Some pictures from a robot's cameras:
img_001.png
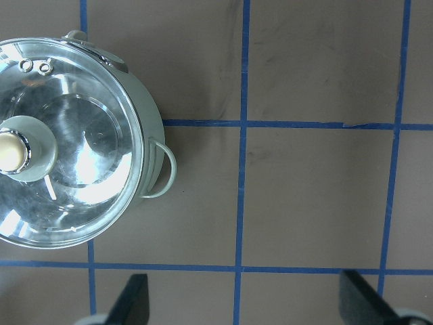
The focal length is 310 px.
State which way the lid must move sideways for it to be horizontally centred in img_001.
Right.
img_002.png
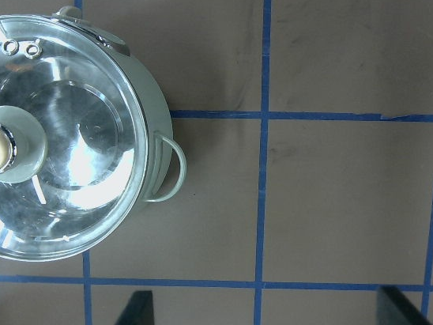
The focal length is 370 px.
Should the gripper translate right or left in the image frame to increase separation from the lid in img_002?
Right.
